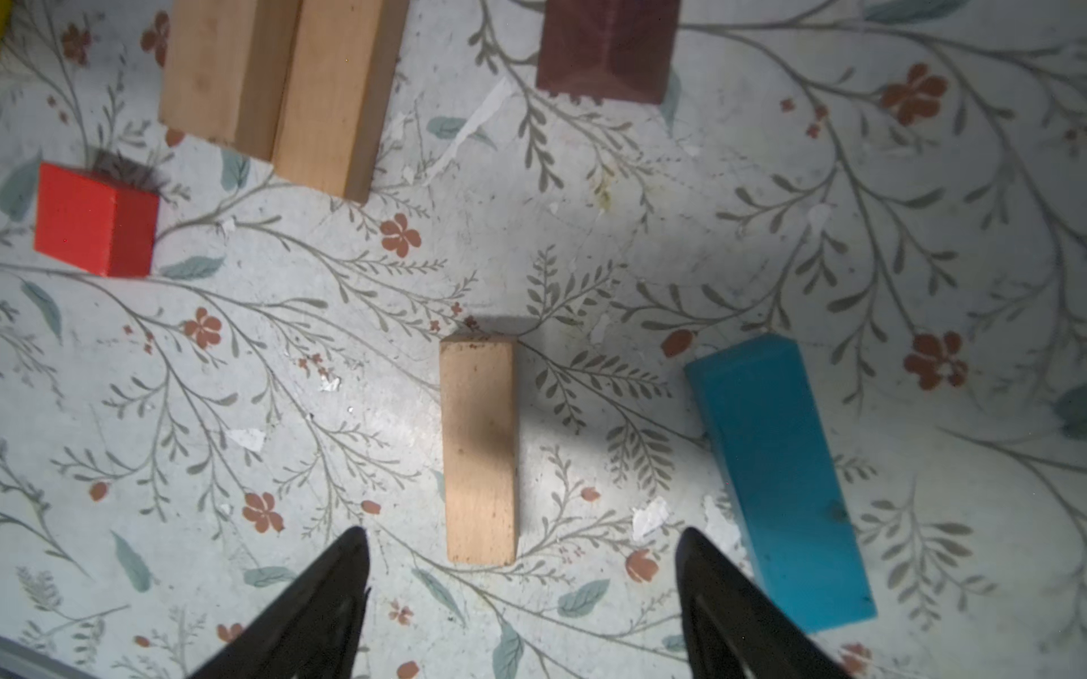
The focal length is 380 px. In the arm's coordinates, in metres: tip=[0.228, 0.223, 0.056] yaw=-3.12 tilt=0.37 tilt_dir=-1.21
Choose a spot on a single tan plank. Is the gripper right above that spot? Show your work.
Single tan plank: pixel (479, 447)
Where the gripper would land: (536, 460)
Offset right in the picture ≈ -0.018 m
Offset up in the picture ≈ 0.010 m
Picture right, in the arm's axes = (cos(yaw), sin(yaw)) = (cos(-3.12), sin(-3.12)) = (-1.000, -0.022)
Picture up, in the arm's axes = (-sin(yaw), cos(yaw)) = (0.022, -1.000)
Move = offset right × picture right + offset up × picture up = -0.018 × (-1.000, -0.022) + 0.010 × (0.022, -1.000) = (0.018, -0.010) m
Goal = tip + move = (0.228, 0.223) + (0.018, -0.010) = (0.246, 0.213) m
Length of the move = √(0.018² + (-0.010)²) = 0.021 m
Lined up (within 0.02 m)? 0.021 ≥ 0.02, so no
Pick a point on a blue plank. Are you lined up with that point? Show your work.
Blue plank: pixel (775, 476)
Where the gripper would land: (536, 460)
Offset right in the picture ≈ 0.076 m
Offset up in the picture ≈ 0.005 m, ignoring height (the point only appears below the landing spot because of the viewpoint)
Picture right, in the arm's axes = (cos(yaw), sin(yaw)) = (cos(-3.12), sin(-3.12)) = (-1.000, -0.022)
Picture up, in the arm's axes = (-sin(yaw), cos(yaw)) = (0.022, -1.000)
Move = offset right × picture right + offset up × picture up = 0.076 × (-1.000, -0.022) + 0.005 × (0.022, -1.000) = (-0.076, -0.007) m
Goal = tip + move = (0.228, 0.223) + (-0.076, -0.007) = (0.152, 0.216) m
Length of the move = √((-0.076)² + (-0.007)²) = 0.076 m
Lined up (within 0.02 m)? 0.076 ≥ 0.02, so no
